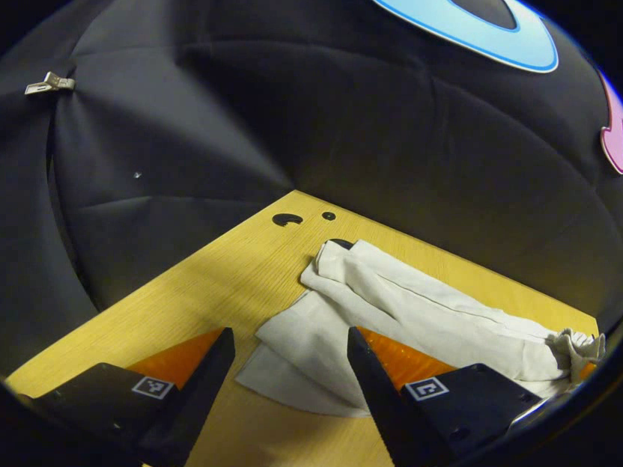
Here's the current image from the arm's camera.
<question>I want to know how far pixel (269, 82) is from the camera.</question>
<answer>It's about 28.6 centimetres away.</answer>
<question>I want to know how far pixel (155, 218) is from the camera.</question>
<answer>It's about 41.2 centimetres away.</answer>
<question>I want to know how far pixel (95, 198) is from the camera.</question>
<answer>It's about 34.4 centimetres away.</answer>
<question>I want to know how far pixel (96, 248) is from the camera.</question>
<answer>It's about 39.0 centimetres away.</answer>
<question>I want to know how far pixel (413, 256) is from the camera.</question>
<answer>It's about 34.0 centimetres away.</answer>
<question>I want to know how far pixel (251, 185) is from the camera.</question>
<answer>It's about 42.3 centimetres away.</answer>
